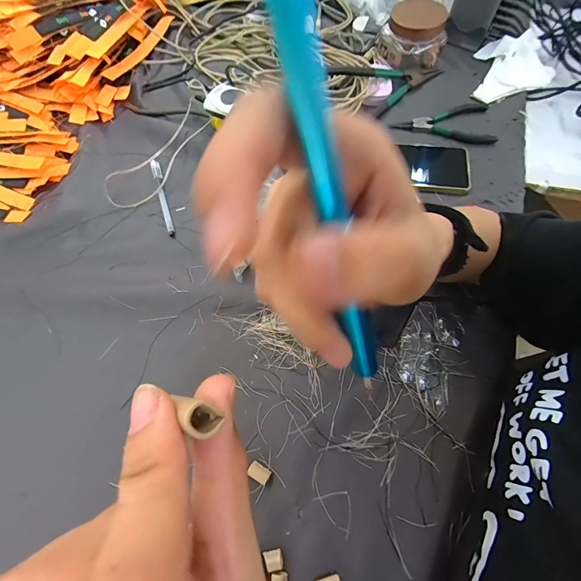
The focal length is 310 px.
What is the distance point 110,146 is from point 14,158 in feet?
0.43

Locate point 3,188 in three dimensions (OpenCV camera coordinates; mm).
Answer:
(-419, -149, 446)

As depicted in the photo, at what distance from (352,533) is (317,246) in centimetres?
29.0

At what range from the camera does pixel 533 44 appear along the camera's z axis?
488 millimetres

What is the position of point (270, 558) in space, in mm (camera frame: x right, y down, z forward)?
(-16, 219, 250)

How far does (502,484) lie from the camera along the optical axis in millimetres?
225

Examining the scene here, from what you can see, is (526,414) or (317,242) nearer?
(317,242)

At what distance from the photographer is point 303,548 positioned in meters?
0.26

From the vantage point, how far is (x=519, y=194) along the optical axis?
39.2 cm

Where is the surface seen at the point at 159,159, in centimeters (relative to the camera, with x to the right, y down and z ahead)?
(-20.0, -20.0, 46.6)

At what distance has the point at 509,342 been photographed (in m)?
0.30

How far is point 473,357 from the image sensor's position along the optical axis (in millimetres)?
310

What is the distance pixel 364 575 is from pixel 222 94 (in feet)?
1.83

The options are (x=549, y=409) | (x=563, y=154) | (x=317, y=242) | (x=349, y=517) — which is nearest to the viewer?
(x=317, y=242)

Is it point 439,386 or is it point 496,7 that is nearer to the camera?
point 439,386

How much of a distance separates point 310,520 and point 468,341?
230 mm

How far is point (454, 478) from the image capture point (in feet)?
0.88

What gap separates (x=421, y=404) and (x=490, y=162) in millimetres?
345

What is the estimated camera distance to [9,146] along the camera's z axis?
18.02 inches

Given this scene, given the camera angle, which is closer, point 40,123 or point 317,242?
point 317,242

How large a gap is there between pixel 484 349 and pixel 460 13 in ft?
1.84

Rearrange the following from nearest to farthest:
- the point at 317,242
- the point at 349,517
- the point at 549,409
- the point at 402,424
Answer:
the point at 317,242 → the point at 549,409 → the point at 349,517 → the point at 402,424

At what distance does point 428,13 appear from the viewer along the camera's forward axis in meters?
0.49
